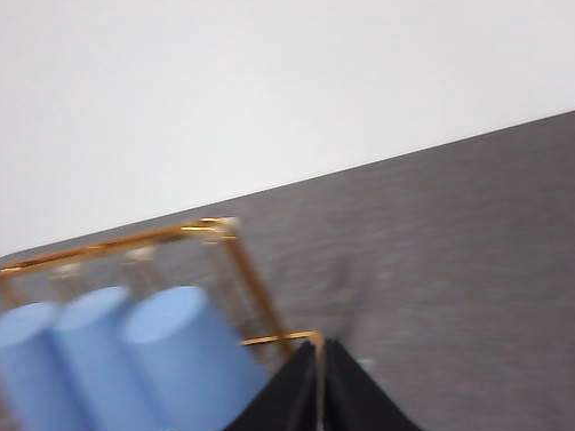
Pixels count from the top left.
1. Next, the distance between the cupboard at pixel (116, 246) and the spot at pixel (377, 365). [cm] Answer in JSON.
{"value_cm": 23.1}
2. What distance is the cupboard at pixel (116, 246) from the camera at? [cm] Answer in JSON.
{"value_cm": 40.0}
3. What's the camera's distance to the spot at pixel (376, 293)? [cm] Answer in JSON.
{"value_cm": 50.5}
